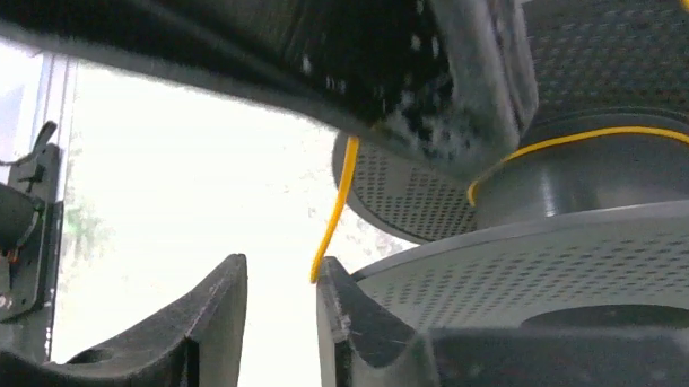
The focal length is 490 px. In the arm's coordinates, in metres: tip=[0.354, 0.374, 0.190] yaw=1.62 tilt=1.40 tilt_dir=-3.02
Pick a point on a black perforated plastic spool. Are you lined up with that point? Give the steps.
Black perforated plastic spool: pixel (622, 50)
Where the gripper would land if lowered straight down: (419, 371)
Gap right in the image ≈ 0.104 m
Gap up in the image ≈ 0.048 m
Image right, in the arm's axes = (cos(yaw), sin(yaw)) = (cos(1.62), sin(1.62)) = (-0.049, 0.999)
Image up, in the arm's axes = (-sin(yaw), cos(yaw)) = (-0.999, -0.049)
Move = gap right * image right + gap up * image up = 0.104 * (-0.049, 0.999) + 0.048 * (-0.999, -0.049) = (-0.053, 0.102) m
Goal = tip + move = (0.354, 0.374) + (-0.053, 0.102) = (0.301, 0.476) m
Distance to move = sqrt((-0.053)^2 + 0.102^2) = 0.115 m
Lined up (within 0.02 m)? 0.115 >= 0.02, so no
